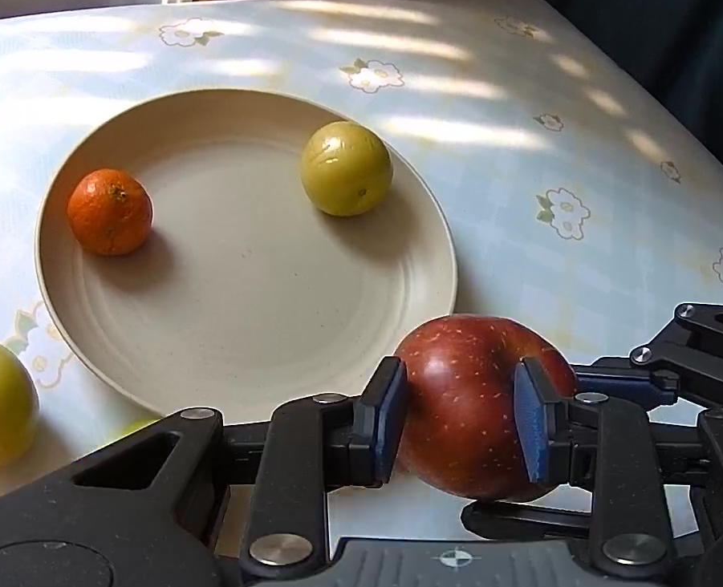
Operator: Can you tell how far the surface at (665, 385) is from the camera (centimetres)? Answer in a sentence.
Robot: In camera coordinates, the surface at (665, 385) has a depth of 18.6 centimetres.
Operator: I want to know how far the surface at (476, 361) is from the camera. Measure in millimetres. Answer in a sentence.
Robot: The surface at (476, 361) appears at a camera distance of 150 millimetres.
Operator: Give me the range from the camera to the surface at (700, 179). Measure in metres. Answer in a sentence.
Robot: The camera is separated from the surface at (700, 179) by 0.452 metres.
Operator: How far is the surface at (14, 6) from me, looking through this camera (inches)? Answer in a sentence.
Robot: The surface at (14, 6) lies at roughly 33.5 inches from the camera.
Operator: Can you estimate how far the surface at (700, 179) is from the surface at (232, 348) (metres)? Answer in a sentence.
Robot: From the surface at (232, 348) to the surface at (700, 179) it is 0.418 metres.
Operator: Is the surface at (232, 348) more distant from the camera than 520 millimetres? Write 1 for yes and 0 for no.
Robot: 0
